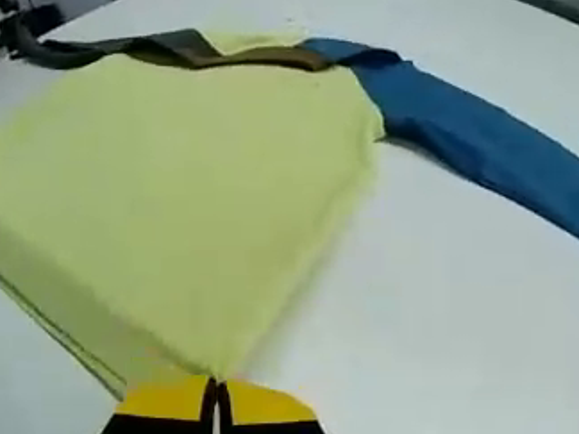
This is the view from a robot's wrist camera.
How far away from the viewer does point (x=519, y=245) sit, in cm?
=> 21.2 centimetres
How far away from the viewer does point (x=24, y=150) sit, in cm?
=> 27.2 centimetres
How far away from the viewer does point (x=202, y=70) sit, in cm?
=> 35.8 centimetres
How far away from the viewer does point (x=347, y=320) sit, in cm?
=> 18.1 centimetres
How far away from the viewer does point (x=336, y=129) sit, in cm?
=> 28.3 centimetres
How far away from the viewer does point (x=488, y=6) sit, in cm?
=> 63.0 centimetres
